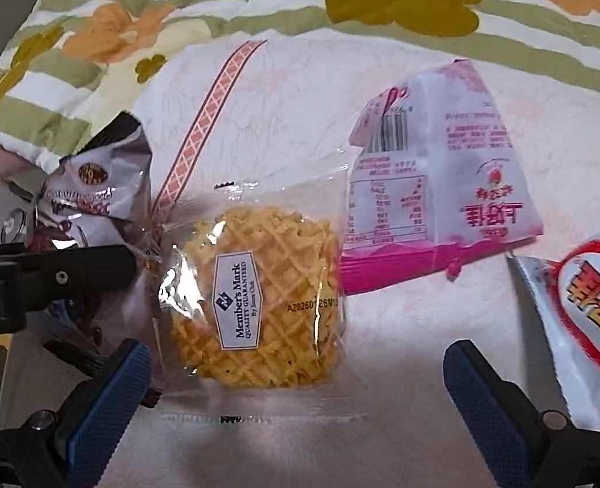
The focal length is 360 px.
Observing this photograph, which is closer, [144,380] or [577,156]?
[144,380]

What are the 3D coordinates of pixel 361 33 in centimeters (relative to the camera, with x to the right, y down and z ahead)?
(7.5, -25.2, 37.5)

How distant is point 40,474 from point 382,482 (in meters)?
0.126

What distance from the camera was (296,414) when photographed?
140 mm

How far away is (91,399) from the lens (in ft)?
0.241

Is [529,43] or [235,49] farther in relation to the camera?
[529,43]

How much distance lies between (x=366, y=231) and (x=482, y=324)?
0.205 ft

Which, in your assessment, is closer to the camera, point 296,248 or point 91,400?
point 91,400

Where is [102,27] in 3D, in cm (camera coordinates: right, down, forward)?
(-35.7, -39.4, 49.2)

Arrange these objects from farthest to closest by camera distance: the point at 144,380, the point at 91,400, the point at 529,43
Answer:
the point at 529,43
the point at 144,380
the point at 91,400

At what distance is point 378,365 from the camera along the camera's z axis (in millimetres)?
137

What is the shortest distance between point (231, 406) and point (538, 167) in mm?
181

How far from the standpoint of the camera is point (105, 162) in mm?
127

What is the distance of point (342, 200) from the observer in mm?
160

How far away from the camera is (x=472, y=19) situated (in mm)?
361

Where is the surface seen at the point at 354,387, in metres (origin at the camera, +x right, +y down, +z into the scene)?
(0.022, 0.058, 0.137)

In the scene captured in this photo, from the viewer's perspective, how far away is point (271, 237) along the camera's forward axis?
143mm

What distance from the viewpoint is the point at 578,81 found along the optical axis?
0.298m

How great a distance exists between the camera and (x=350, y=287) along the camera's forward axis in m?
0.143

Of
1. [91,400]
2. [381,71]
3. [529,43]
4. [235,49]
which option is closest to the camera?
[91,400]

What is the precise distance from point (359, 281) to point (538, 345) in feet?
0.273

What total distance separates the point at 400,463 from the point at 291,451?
4.6 cm
